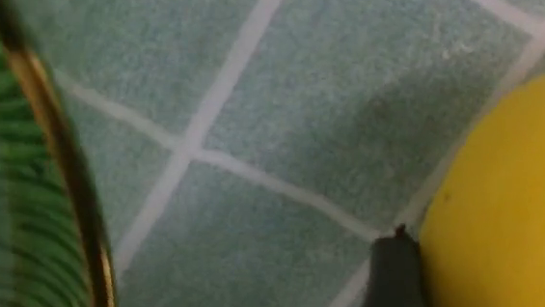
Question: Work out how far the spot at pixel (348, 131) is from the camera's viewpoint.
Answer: 150 millimetres

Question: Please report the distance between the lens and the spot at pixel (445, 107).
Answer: 144 millimetres

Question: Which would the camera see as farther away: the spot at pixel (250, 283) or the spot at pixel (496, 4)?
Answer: the spot at pixel (250, 283)

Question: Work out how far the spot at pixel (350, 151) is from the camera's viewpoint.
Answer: 152 millimetres

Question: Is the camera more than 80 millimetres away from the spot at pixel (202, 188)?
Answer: yep

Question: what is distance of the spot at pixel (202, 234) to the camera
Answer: 167 millimetres

